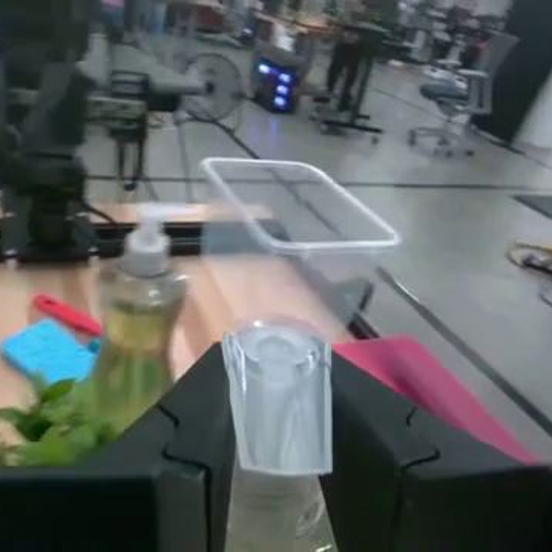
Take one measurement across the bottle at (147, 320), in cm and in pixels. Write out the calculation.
Actual size ≈ 4.7 cm
Endpoints: (105, 314), (174, 324)
Size in pixels = √((174 - 105)² + (324 - 314)²) = 70 px
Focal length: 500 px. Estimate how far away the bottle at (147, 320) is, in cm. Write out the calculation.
Depth = focal length × actual size / size in pixels = 500 × 4.7 / 70 = 33.6 cm
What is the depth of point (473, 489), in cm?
4.6
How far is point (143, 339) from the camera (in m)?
0.34
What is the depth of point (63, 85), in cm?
37.9
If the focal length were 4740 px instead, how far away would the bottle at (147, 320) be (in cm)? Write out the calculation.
Depth = focal length × actual size / size in pixels = 4740 × 4.7 / 70 = 318.3 cm
